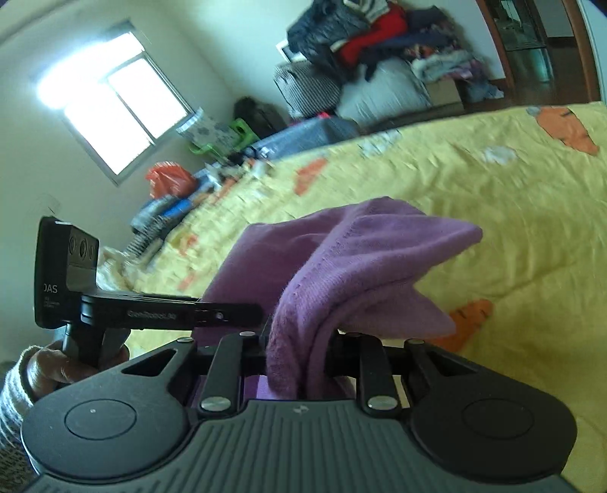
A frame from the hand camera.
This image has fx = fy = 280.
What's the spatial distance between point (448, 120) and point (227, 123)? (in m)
roughly 2.748 m
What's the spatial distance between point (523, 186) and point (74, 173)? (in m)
roughly 2.693 m
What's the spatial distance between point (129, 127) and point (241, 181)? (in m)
roughly 1.984 m
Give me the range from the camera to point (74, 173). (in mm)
The depth is 1745 mm.
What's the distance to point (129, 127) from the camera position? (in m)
About 2.089 m.
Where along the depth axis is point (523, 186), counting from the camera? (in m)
About 0.281 m from the camera.
